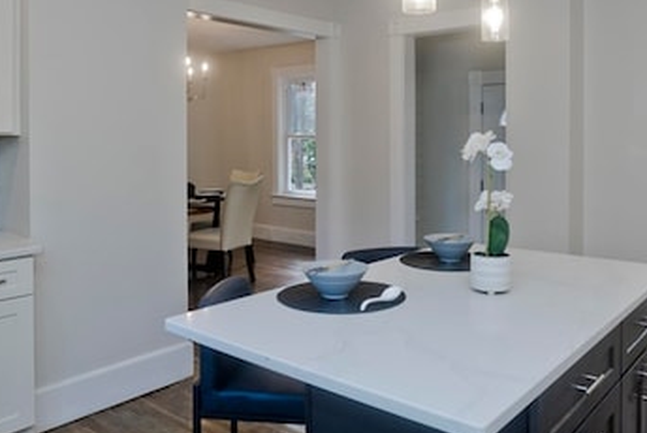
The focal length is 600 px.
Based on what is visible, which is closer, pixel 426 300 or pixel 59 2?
pixel 426 300

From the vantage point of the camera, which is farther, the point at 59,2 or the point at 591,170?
the point at 591,170

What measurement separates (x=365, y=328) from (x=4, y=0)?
2.32 metres

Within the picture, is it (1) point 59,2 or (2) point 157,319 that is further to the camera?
(2) point 157,319

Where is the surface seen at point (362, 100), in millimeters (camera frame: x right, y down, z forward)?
(310, -926, 4690)

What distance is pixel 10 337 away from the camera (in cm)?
269

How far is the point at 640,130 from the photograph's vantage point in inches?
140

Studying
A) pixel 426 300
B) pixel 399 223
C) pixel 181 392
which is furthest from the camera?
pixel 399 223

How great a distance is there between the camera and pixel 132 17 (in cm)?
314

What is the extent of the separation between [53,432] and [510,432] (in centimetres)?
246

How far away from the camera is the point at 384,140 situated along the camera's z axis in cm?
457

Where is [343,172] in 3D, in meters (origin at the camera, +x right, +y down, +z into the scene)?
(0.17, -0.37, 4.86)

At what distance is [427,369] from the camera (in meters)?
1.29

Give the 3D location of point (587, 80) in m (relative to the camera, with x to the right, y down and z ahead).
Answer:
(1.68, -0.87, 3.69)

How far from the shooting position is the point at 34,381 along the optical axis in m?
2.90

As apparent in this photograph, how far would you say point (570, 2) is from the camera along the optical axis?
11.4 ft

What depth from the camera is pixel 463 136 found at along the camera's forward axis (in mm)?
5925

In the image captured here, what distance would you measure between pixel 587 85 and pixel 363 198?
1854mm

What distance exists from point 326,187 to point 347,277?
10.3ft

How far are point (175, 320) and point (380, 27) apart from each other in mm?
3444

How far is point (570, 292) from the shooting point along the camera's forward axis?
1.91 metres

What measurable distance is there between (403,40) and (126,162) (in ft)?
7.44

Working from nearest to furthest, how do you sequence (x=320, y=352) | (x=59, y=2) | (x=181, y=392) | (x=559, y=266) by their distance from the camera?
1. (x=320, y=352)
2. (x=559, y=266)
3. (x=59, y=2)
4. (x=181, y=392)
